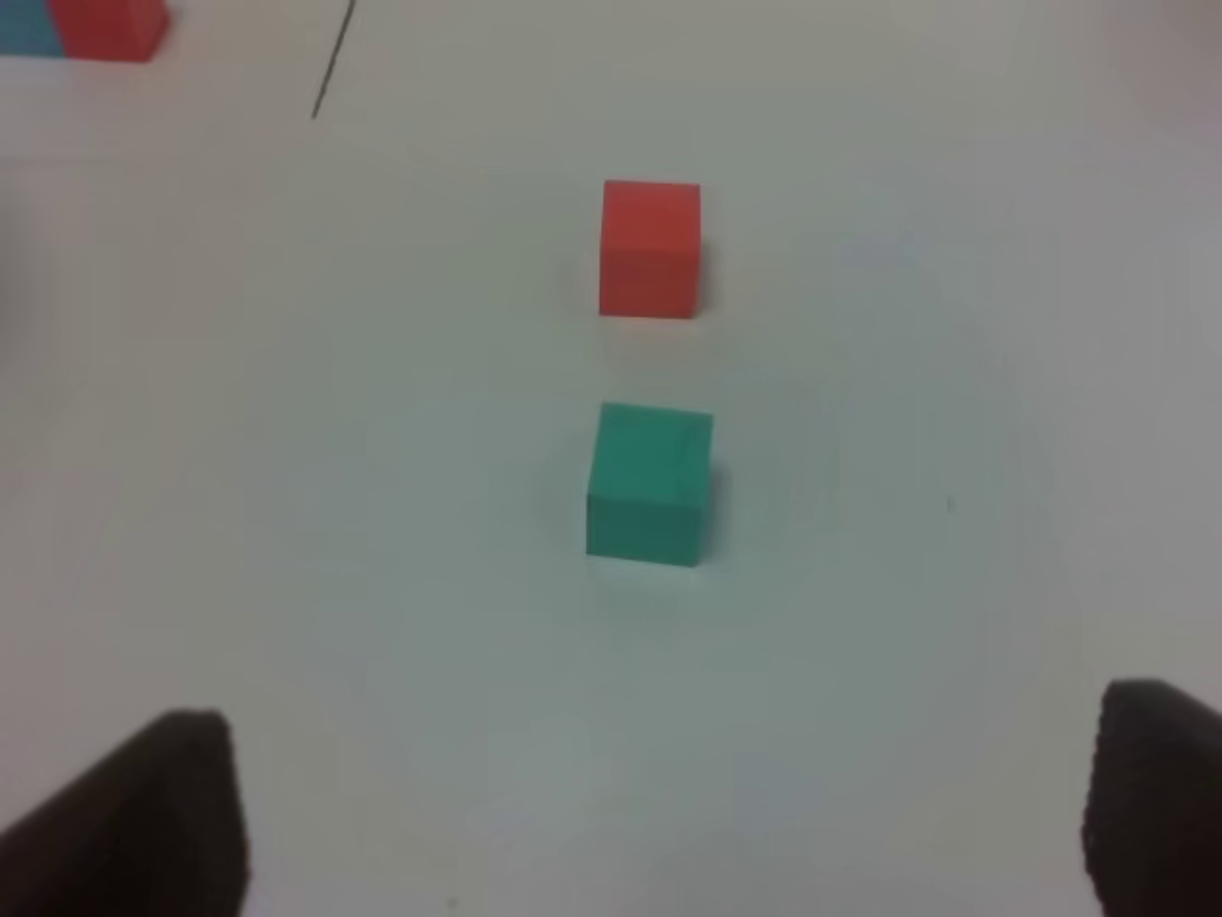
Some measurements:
How much is the width of the green cube at 646,501, in cm?

3.9

